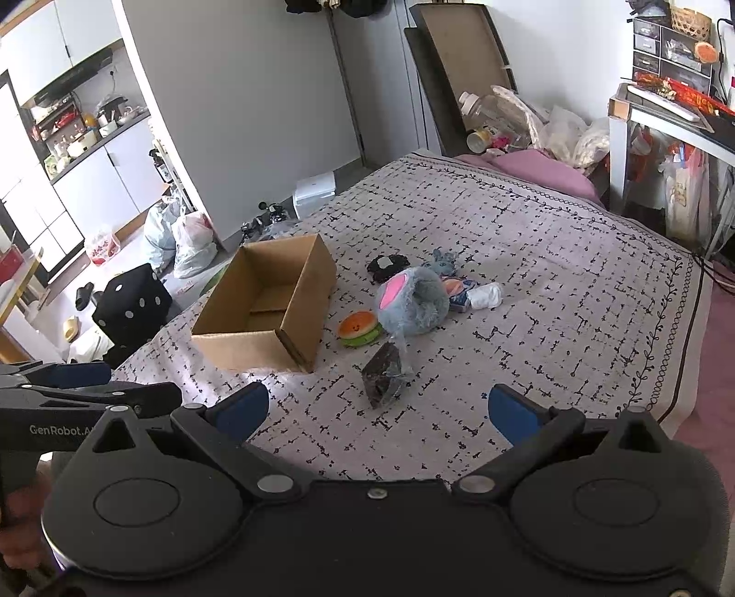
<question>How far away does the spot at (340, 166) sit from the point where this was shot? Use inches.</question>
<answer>69.8 in.</answer>
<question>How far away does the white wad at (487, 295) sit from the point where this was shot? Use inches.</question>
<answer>16.7 in.</answer>
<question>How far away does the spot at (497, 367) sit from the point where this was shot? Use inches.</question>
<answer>15.4 in.</answer>
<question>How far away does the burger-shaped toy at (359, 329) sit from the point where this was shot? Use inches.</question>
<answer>17.7 in.</answer>
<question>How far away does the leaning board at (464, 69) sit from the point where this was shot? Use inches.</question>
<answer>31.8 in.</answer>
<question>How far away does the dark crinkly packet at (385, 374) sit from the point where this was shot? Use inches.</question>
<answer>14.8 in.</answer>
